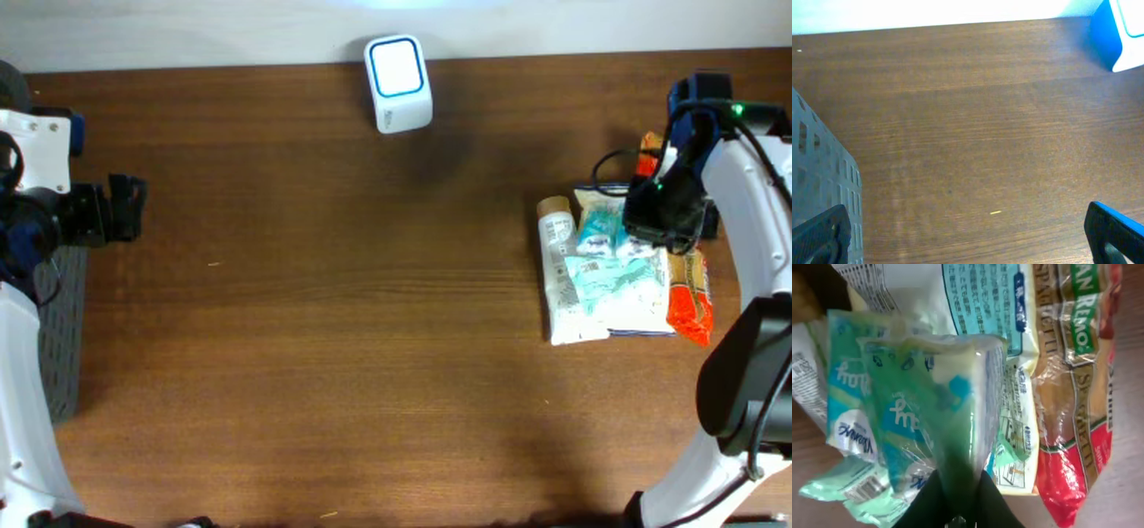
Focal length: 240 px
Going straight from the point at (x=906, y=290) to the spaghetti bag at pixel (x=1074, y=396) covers 12 cm.
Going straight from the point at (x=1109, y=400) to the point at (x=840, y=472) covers 19 cm.
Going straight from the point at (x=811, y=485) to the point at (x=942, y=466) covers 11 cm.
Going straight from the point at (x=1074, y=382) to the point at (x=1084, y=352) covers 2 cm.
